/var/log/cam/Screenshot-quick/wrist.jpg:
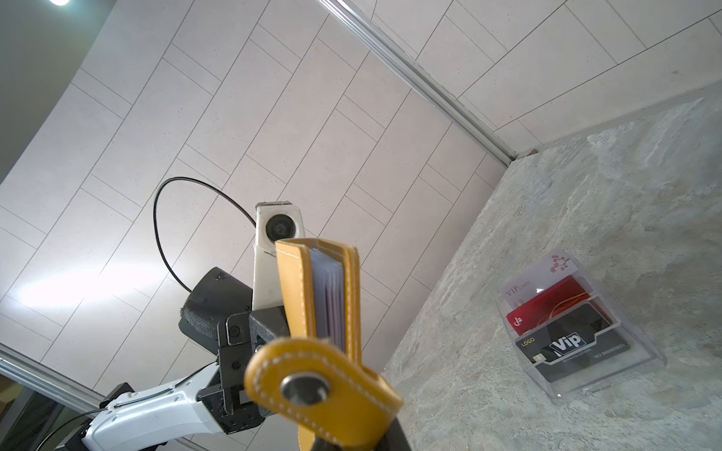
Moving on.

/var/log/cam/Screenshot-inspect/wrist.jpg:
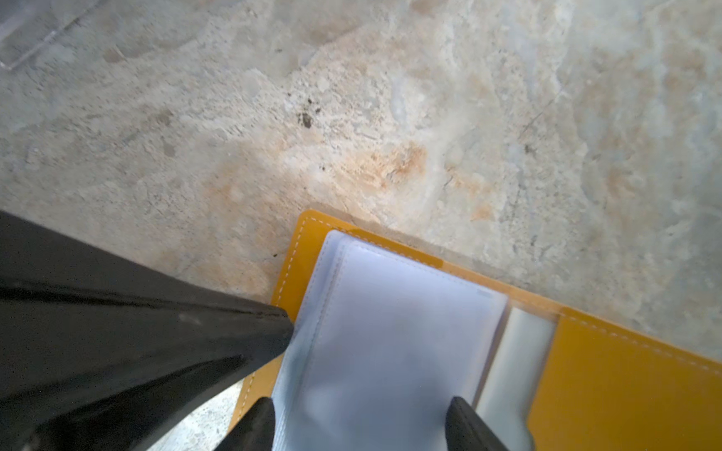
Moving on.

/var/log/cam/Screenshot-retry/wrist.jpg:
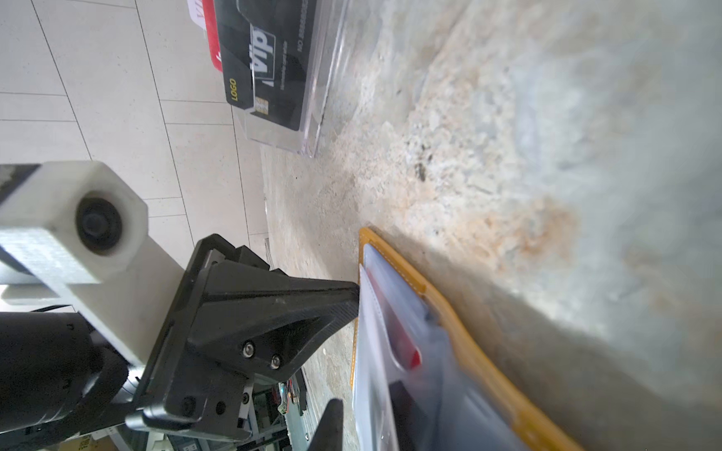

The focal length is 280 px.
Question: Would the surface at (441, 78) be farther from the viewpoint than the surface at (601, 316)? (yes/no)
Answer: Yes.

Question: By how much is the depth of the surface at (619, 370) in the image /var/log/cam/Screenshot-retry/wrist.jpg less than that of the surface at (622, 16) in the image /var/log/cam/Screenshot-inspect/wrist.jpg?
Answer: 0.069m.

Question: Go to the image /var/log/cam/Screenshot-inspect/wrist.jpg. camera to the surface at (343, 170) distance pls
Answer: ~0.117m.

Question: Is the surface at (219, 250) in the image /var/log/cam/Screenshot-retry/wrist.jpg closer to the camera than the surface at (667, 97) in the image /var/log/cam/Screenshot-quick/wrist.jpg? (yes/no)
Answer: Yes.

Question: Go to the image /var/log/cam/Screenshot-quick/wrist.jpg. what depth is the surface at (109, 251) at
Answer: ~0.634m.

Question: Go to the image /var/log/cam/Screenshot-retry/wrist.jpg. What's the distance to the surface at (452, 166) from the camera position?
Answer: ~0.084m.

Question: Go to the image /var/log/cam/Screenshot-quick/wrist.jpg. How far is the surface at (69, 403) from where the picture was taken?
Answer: ~0.593m.

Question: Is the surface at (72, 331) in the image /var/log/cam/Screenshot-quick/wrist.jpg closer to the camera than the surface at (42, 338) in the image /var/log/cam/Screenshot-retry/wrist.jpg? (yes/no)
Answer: No.

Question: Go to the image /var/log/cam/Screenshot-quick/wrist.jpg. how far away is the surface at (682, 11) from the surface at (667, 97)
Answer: ~0.119m.

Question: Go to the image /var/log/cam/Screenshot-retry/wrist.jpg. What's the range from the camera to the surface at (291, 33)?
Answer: ~0.166m.

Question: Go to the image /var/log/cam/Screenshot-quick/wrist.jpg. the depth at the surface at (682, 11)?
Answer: ~0.376m.

